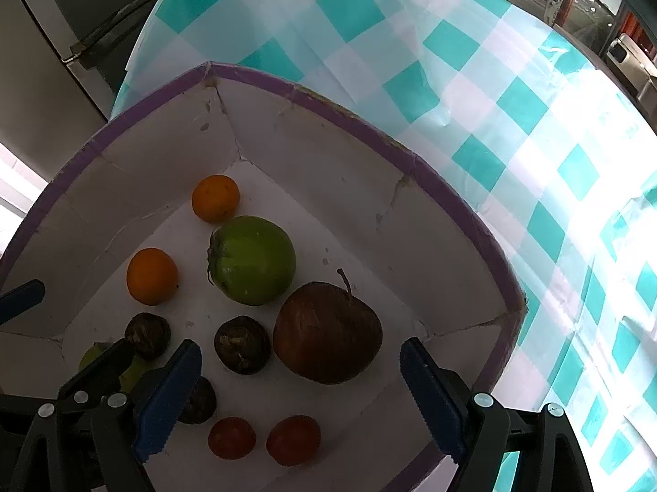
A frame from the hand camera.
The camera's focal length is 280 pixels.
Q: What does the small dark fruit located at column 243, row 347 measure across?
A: It's about 42mm across.
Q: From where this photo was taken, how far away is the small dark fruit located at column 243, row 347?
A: Roughly 187mm from the viewpoint.
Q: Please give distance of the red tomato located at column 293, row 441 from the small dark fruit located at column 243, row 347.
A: Approximately 75mm.
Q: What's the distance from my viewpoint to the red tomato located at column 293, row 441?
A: Looks like 165mm.
